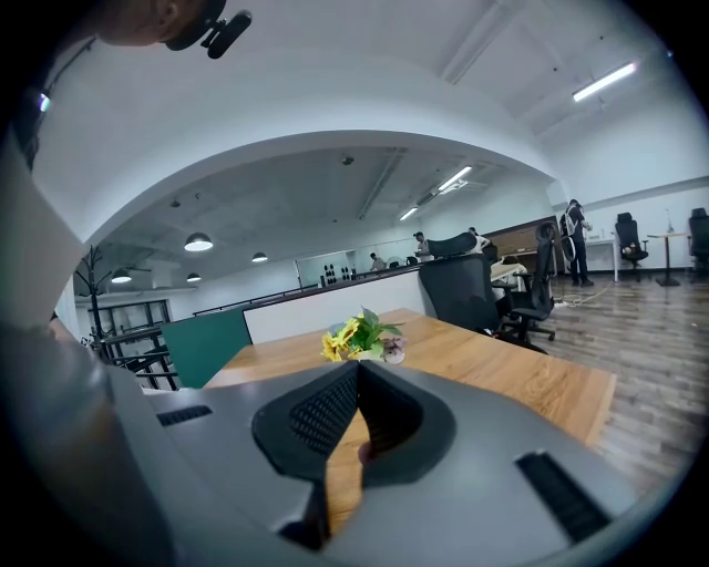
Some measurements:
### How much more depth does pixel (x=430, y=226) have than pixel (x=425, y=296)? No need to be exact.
5.2 metres

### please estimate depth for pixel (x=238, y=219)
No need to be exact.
4.4 metres

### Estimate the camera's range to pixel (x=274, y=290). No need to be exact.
5.7 metres

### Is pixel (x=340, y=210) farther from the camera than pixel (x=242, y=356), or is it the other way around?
pixel (x=340, y=210)

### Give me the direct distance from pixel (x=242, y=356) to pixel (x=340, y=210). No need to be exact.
5.7 metres

